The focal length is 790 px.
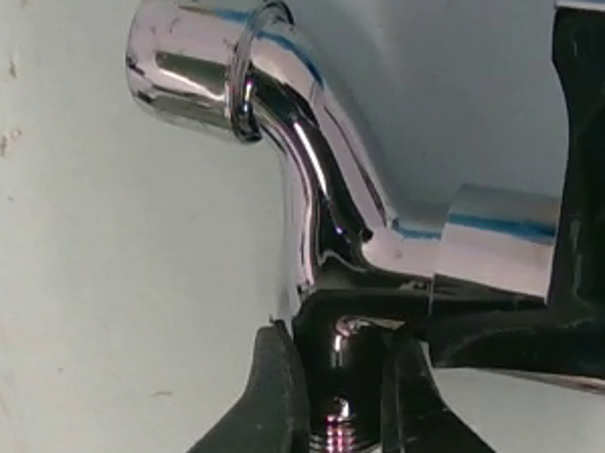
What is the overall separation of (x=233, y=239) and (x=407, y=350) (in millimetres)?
43

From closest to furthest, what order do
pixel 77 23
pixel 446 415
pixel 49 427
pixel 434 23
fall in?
pixel 446 415 → pixel 434 23 → pixel 77 23 → pixel 49 427

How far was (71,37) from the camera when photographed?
0.466ft

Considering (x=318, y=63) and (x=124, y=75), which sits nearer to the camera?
(x=318, y=63)

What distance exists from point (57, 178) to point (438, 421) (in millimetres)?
94

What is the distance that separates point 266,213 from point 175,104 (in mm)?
30

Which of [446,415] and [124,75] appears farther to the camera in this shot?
[124,75]

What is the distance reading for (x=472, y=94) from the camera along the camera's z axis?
0.123 metres

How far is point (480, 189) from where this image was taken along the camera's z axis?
12.1cm

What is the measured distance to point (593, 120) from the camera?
0.096m

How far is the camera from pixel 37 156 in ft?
0.513

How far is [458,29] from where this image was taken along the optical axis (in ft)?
0.392

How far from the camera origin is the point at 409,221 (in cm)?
12.0

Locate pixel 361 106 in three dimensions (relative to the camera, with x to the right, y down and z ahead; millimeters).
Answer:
(10, -19, 128)

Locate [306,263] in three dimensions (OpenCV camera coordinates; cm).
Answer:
(0.1, 0.6, 12.6)

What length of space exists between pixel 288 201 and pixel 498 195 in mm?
33

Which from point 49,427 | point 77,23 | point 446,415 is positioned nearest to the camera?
point 446,415

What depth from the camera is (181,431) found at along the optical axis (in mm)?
177

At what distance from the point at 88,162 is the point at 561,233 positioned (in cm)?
9.1

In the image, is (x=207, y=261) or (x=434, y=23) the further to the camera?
(x=207, y=261)

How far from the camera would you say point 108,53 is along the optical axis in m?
0.141

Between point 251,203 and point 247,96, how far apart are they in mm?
30

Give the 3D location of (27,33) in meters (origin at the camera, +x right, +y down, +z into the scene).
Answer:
(-0.048, -0.034, 0.145)
